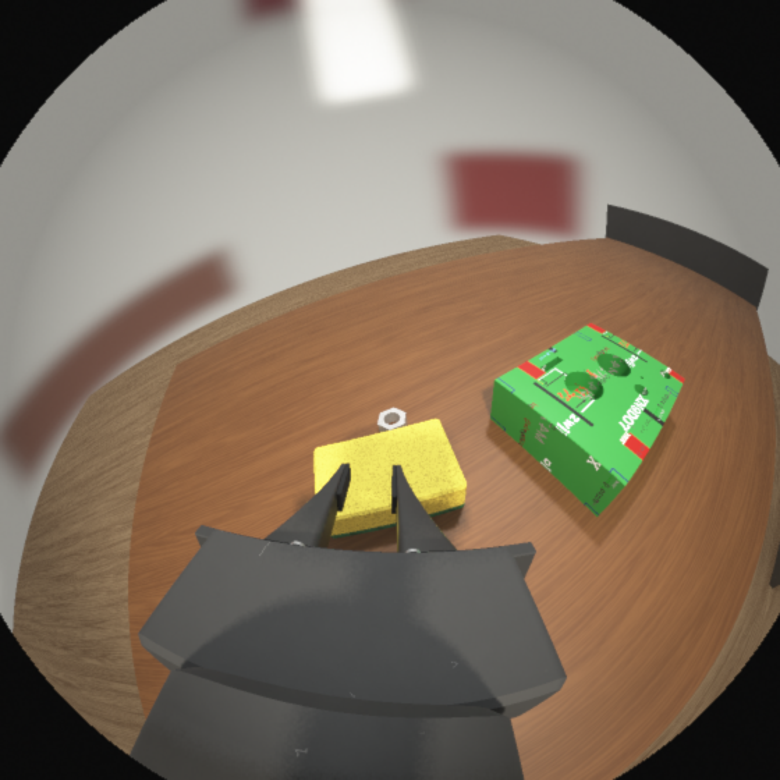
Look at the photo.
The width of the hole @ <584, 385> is 3.9 cm.
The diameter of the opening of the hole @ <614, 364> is 4.0 cm.
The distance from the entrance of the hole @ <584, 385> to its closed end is 1.7 cm.
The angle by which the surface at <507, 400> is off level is 89 degrees.
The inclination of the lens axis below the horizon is 40 degrees.
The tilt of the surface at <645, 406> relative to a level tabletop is 0 degrees.
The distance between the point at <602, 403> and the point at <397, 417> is 19.3 cm.
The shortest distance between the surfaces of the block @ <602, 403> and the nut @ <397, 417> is 8.3 cm.
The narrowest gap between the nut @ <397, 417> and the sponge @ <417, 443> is 1.9 cm.
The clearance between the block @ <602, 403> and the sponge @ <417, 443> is 5.8 cm.
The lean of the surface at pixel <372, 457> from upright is 90 degrees.
